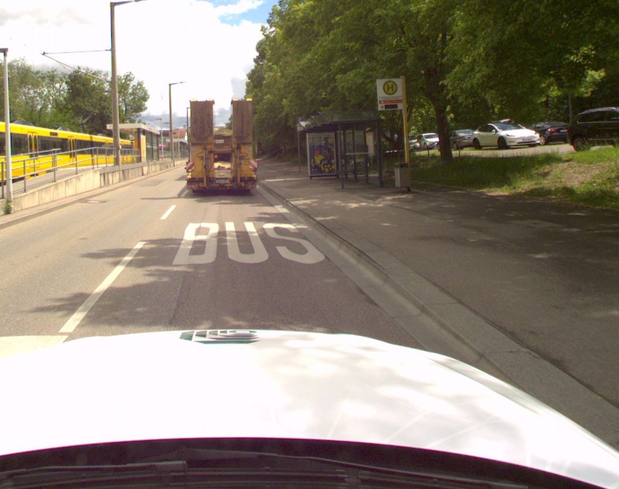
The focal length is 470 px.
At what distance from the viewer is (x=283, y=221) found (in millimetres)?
10955

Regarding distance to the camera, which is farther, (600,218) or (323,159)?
(323,159)

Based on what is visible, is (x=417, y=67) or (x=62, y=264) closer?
(x=62, y=264)

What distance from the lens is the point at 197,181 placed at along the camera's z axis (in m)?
16.2

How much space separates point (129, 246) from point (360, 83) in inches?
447

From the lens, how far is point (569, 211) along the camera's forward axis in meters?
9.97

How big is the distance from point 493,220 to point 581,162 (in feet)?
24.9

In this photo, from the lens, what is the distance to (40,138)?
25.1 m

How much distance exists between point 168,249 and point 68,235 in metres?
2.58

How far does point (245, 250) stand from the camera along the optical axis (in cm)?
749

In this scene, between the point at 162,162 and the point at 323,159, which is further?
the point at 162,162

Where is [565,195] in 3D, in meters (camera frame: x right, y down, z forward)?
(5.68, -1.24, 12.33)

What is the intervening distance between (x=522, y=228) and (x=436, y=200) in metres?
4.03

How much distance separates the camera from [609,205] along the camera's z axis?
10450 millimetres

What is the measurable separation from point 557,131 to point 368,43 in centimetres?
1620

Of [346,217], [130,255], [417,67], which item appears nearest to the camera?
[130,255]

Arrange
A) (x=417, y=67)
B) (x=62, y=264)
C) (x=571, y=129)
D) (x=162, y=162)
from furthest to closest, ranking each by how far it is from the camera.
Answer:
(x=162, y=162), (x=571, y=129), (x=417, y=67), (x=62, y=264)

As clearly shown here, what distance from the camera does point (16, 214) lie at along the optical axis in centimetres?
1046

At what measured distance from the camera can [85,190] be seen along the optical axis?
16.8 m

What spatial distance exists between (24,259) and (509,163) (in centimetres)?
1562

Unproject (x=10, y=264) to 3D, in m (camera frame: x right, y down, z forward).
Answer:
(-4.27, 0.34, 6.22)

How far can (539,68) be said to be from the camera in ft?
28.1

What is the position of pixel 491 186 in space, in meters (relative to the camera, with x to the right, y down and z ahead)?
(4.99, -1.73, 14.78)
